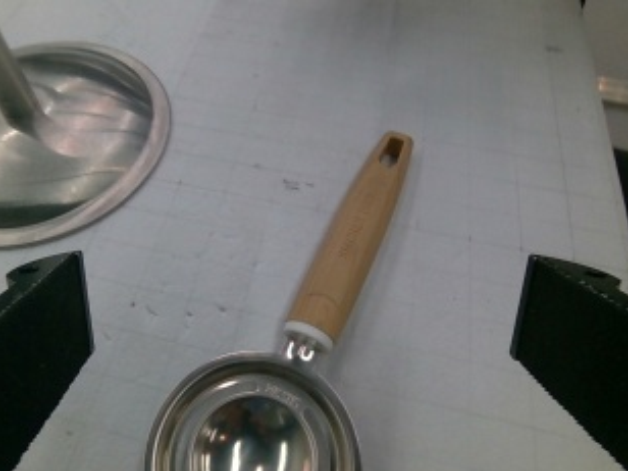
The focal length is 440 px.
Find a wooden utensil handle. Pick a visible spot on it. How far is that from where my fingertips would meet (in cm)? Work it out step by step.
Where the fingertips would meet: at (294, 274), depth: about 11.4 cm
Wooden utensil handle: at (333, 280), depth: about 17.8 cm
Ahead = object depth - fingertip depth = 17.8 - 11.4 = 6.4 cm
Right of the fingertips: about 2.1 cm
Down from the fingertips: about 0.7 cm
Total distance = sqrt(ahead^2 + right^2 + down^2) = sqrt(6.4^2 + 2.1^2 + 0.7^2) = 6.8 cm
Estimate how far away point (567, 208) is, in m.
0.22
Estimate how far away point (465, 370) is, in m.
0.18
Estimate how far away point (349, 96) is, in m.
0.26
